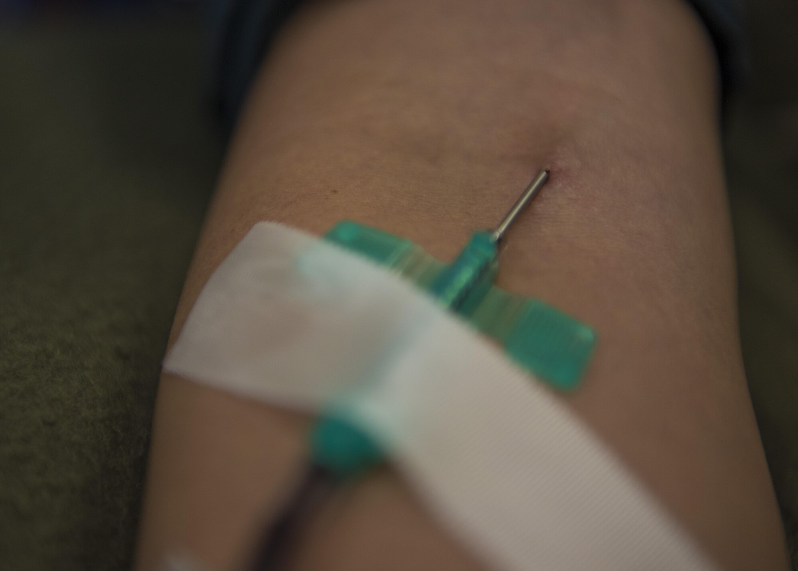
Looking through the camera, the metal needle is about 0.098 m away.
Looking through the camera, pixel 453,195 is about 0.102 m away.
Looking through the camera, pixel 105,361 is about 0.108 m away.
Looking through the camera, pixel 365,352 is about 0.079 m away.
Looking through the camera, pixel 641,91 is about 0.116 m away.
